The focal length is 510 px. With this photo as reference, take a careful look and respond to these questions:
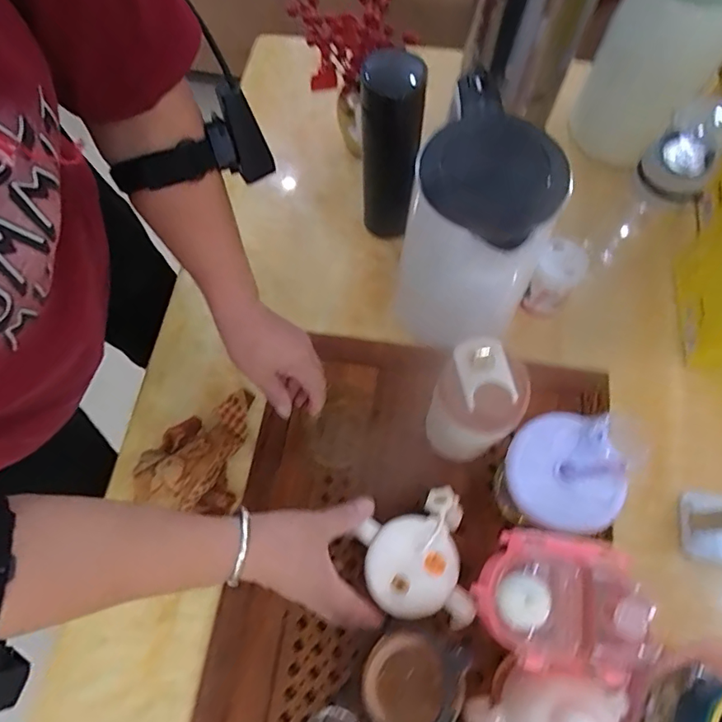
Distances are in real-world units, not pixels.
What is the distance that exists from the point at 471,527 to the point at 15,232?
1.537 feet

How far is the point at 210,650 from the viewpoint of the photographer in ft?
1.59

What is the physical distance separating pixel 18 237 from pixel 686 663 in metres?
0.59

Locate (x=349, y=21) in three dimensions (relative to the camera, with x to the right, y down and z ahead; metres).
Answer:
(-0.013, -0.399, 0.598)

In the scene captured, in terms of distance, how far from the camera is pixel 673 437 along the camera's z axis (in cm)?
57.3

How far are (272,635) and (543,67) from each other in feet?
2.49

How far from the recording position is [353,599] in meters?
0.42

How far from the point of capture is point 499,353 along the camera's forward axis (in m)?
0.43

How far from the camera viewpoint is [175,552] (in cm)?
35.1

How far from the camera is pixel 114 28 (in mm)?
307

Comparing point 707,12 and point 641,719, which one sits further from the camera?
point 707,12

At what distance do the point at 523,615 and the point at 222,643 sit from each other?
30.6 cm

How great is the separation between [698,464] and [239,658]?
517 millimetres

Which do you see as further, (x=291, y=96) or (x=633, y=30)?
(x=291, y=96)

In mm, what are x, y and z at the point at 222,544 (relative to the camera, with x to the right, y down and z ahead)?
(-104, 138, 381)

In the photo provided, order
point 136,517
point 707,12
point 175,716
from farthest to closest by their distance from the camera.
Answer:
point 707,12, point 175,716, point 136,517

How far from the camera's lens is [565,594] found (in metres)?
0.36

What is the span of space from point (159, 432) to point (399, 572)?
325 mm

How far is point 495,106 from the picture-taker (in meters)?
0.46

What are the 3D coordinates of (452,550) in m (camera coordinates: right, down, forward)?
(0.078, 0.161, 0.431)

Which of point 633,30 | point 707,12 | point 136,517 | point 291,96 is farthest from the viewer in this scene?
point 291,96

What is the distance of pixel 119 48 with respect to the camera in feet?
1.04
